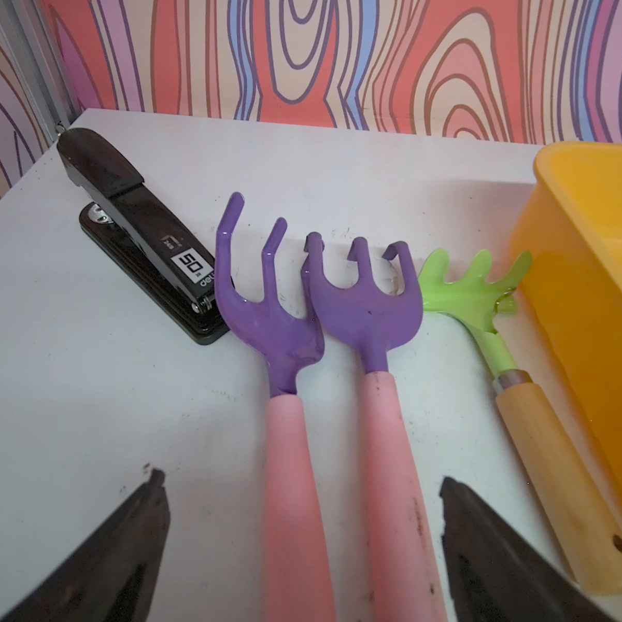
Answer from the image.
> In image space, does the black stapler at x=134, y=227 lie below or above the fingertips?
above
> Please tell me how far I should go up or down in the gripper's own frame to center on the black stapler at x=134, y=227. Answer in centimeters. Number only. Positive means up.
3.7
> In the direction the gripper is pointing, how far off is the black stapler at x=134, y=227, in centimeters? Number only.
13.0
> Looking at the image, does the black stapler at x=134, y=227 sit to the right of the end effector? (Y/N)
N
